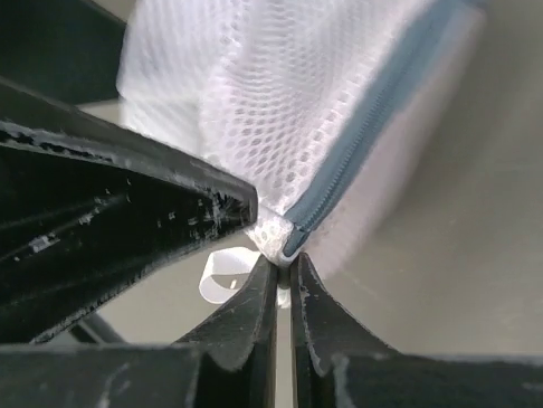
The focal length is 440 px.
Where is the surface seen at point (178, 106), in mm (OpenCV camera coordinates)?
(-32, -34, 153)

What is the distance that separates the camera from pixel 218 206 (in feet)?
0.346

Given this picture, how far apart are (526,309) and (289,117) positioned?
0.208 meters

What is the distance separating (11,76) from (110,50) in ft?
0.105

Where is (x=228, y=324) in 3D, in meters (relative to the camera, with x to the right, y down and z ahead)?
(-0.008, 0.024, 0.086)

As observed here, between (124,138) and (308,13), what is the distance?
9.2cm

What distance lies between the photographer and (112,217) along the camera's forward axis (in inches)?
3.58

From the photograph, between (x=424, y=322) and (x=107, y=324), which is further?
(x=107, y=324)

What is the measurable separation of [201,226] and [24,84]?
0.090 metres

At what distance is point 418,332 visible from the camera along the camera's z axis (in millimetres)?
282

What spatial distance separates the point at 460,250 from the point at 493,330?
2.06 inches

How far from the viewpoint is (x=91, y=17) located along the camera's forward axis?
0.142m

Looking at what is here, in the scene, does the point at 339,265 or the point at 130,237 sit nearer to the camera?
the point at 130,237

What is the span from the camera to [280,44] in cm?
14.6

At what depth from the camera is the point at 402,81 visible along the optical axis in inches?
5.00

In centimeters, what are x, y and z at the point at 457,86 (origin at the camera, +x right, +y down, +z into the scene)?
(11.2, -7.0, 25.5)

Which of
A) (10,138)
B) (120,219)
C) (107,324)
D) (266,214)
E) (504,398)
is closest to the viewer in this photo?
(504,398)

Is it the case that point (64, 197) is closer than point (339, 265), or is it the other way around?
point (64, 197)

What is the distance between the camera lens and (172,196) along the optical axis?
9.6 cm

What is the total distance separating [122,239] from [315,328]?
0.148ft

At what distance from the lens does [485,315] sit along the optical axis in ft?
0.859

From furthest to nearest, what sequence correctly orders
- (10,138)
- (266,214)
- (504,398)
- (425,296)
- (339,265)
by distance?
(339,265)
(425,296)
(266,214)
(10,138)
(504,398)

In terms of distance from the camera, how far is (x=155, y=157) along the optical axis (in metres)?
0.090
